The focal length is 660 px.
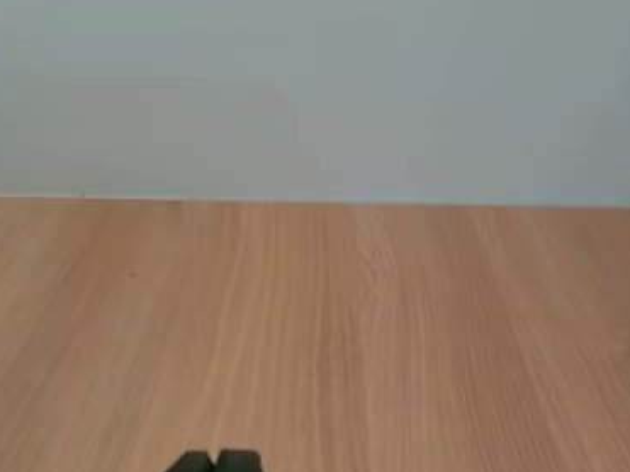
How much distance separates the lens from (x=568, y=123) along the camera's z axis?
0.460 meters

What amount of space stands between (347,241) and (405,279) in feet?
0.180

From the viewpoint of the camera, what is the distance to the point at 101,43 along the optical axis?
43.5 centimetres

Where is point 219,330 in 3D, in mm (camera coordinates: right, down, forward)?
(-52, 52, 357)

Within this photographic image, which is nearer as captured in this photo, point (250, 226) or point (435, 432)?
point (435, 432)

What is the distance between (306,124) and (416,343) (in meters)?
0.184

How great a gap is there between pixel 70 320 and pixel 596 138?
1.196 feet

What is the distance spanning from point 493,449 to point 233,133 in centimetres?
28.0

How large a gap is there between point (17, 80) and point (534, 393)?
38.1 centimetres

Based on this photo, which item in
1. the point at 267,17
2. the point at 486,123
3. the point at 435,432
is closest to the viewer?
the point at 435,432

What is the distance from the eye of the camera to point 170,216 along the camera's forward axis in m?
0.466

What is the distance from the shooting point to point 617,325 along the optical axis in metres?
0.366

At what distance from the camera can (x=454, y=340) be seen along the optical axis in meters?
0.352

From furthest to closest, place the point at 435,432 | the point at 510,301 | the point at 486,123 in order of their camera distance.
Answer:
the point at 486,123
the point at 510,301
the point at 435,432

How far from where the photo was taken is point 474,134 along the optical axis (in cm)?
46.4

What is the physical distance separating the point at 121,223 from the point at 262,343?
16.8 centimetres

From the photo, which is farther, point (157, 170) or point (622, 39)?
point (157, 170)

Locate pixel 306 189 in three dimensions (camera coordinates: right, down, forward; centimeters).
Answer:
(-0.7, -3.3, 48.6)

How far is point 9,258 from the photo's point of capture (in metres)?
0.416

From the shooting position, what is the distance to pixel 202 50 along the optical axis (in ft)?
1.434

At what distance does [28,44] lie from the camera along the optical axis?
0.437m

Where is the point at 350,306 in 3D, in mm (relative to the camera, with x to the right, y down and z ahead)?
(20, 41, 378)
